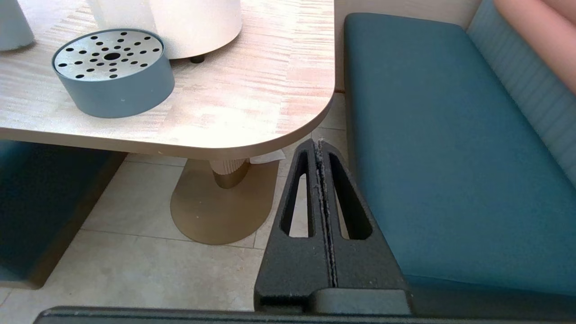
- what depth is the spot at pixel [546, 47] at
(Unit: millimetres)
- 779 millimetres
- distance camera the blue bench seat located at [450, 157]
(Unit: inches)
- 27.2 inches
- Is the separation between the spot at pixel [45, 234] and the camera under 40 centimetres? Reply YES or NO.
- NO
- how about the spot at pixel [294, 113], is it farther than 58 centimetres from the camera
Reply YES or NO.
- NO
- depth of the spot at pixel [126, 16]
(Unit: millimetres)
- 353 millimetres
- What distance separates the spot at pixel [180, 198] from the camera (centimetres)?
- 110.1 centimetres
